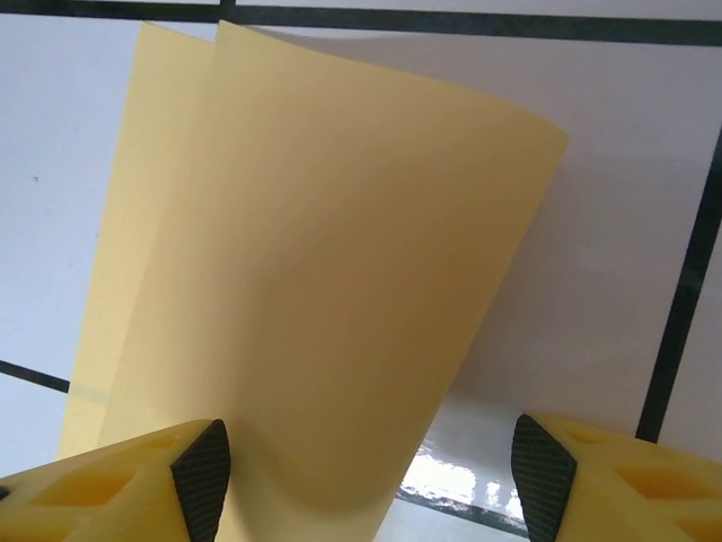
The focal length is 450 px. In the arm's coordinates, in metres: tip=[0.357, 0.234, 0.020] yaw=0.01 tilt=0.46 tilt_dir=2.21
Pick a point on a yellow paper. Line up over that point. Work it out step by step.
Yellow paper: pixel (352, 203)
Where the gripper would land: (375, 431)
Gap right in the picture ≈ -0.005 m
Gap up in the picture ≈ 0.049 m
Picture right, in the arm's axes = (cos(yaw), sin(yaw)) = (cos(0.01), sin(0.01)) = (1.000, 0.010)
Picture up, in the arm's axes = (-sin(yaw), cos(yaw)) = (-0.010, 1.000)
Move = gap right · picture right + gap up · picture up = -0.005 · (1.000, 0.010) + 0.049 · (-0.010, 1.000) = (-0.005, 0.049) m
Target = tip + move = (0.357, 0.234) + (-0.005, 0.049) = (0.352, 0.283) m
Distance to move = √((-0.005)² + 0.049²) = 0.049 m
Lined up to begin with (within 0.02 m)? 0.049 ≥ 0.02, so no
